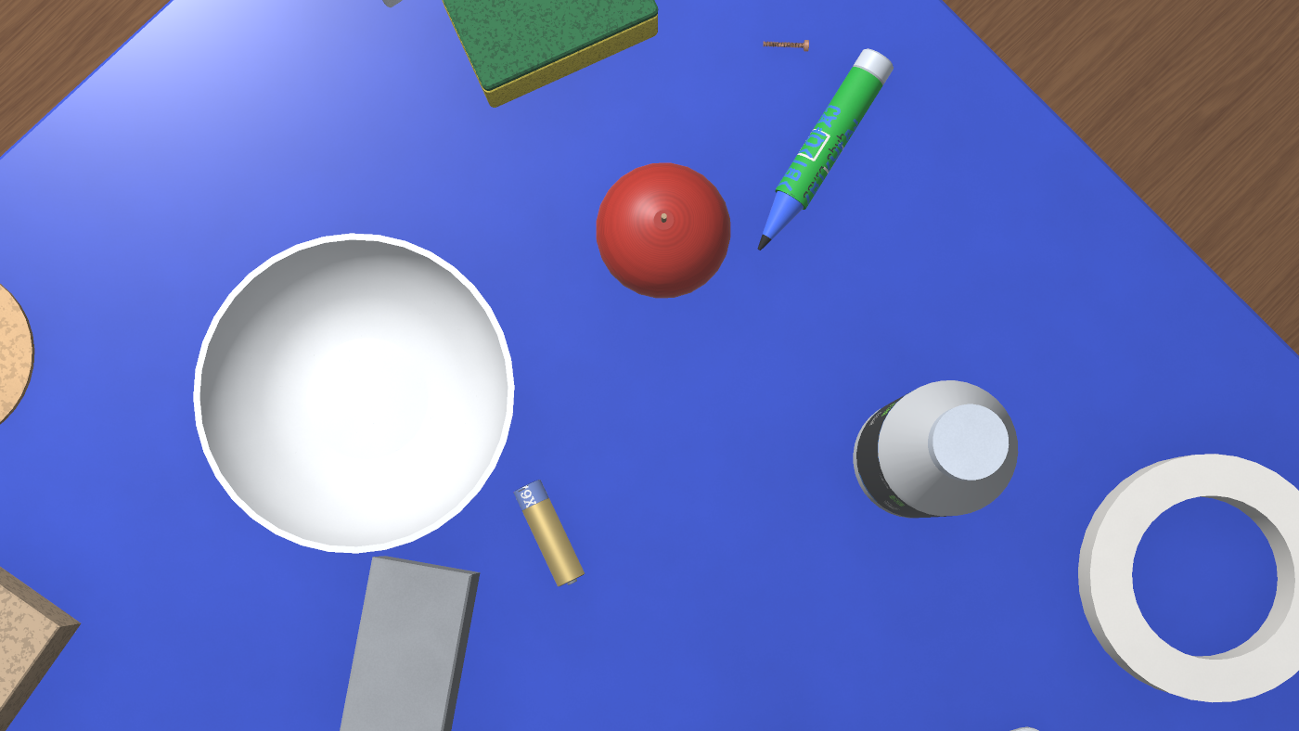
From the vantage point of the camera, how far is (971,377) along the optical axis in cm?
88.4

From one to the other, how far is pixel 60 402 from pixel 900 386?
405mm

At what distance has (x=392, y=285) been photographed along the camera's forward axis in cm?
87.2

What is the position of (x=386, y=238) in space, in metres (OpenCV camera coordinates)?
(-0.122, -0.059, 0.845)

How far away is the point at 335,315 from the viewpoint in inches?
34.63

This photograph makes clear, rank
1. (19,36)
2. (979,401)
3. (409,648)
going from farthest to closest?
(19,36) → (409,648) → (979,401)

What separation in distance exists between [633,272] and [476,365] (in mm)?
90

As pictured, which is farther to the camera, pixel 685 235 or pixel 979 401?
pixel 685 235

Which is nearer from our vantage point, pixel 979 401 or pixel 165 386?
pixel 979 401

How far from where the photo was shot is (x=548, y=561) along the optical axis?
864 mm

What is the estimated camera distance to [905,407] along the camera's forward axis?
2.509ft

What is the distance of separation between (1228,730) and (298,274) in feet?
1.609

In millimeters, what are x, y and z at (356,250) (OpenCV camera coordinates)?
(-137, -54, 855)

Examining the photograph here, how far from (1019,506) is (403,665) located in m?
0.301

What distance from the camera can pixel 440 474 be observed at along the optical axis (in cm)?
86.6

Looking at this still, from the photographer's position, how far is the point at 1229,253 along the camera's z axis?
1.659 meters

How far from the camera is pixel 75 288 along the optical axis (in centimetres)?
88.7

